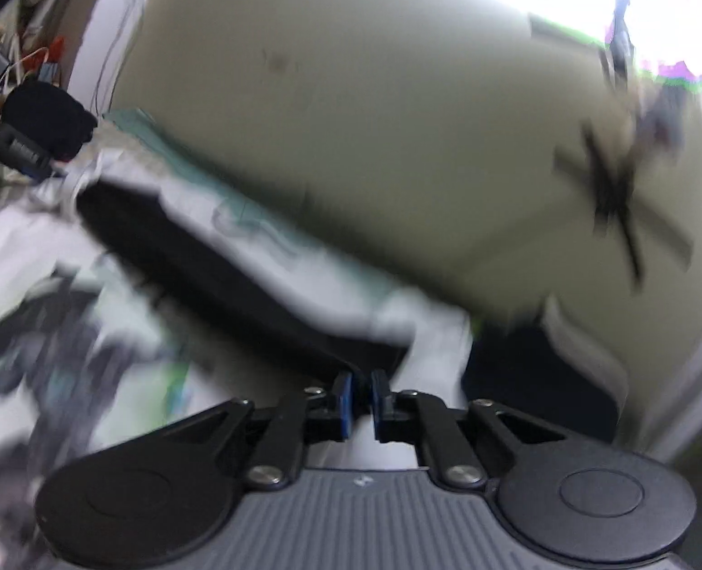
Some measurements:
**Question:** Tell which is farther away: pixel (x=227, y=557) or pixel (x=576, y=277). Return JSON.
**Answer:** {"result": "pixel (x=576, y=277)"}

**Question:** Please identify which of pixel (x=565, y=246) and pixel (x=235, y=83) is nearest the camera. Return JSON.
**Answer:** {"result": "pixel (x=565, y=246)"}

**Question:** Distance of pixel (x=585, y=279) from the lens? [cm] Return JSON.
**Answer:** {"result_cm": 32}

